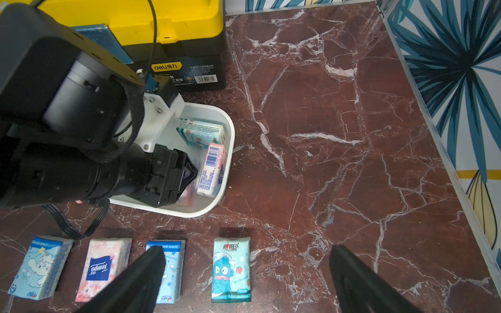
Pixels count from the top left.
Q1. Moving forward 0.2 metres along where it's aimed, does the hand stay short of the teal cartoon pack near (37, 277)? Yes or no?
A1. No

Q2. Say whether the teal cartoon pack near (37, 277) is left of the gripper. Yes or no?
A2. Yes

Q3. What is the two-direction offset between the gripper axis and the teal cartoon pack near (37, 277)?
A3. Left: 0.307 metres, then down: 0.178 metres

